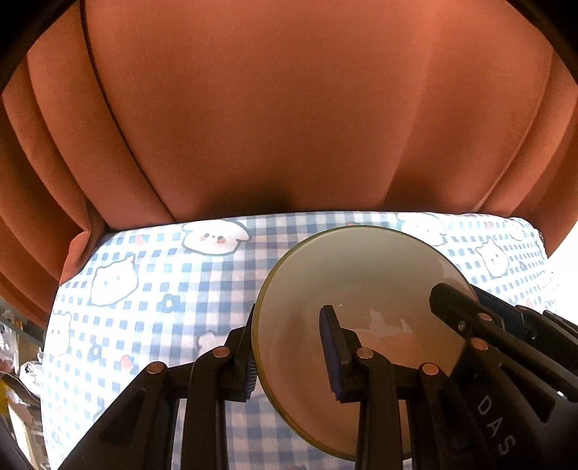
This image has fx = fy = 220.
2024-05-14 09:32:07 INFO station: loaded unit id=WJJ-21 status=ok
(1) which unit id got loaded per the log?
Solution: The log shows unit id WJJ-21 was loaded.
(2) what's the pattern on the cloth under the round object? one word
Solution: Checkered
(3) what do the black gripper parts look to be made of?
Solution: They look like black plastic.
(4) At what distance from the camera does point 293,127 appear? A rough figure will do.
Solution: approximately 9 in
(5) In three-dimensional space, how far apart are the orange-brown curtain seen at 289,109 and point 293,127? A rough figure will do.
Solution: approximately 1 in
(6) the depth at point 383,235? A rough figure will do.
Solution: approximately 5 in
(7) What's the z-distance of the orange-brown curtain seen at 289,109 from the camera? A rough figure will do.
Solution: approximately 8 in
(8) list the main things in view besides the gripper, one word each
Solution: curtain, cloth, bowl
